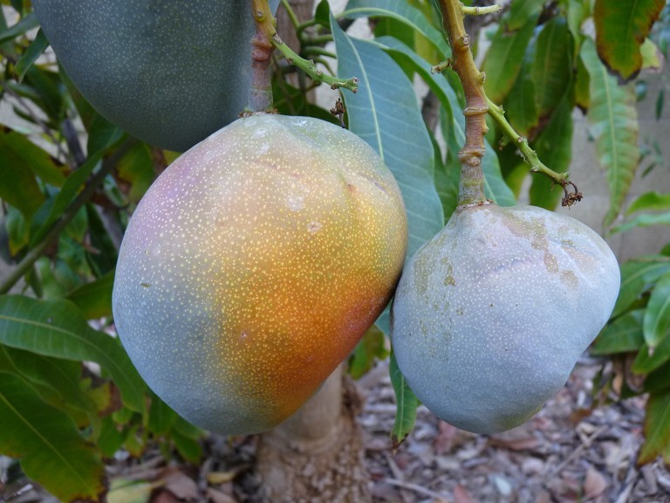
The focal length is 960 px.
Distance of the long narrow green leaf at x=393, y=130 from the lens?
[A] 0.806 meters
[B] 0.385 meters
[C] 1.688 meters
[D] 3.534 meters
B
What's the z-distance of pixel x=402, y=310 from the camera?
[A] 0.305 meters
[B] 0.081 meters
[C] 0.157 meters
A
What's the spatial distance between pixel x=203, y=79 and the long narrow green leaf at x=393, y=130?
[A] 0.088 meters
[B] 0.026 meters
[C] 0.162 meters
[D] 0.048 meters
A
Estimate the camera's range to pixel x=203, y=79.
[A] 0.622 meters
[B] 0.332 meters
B
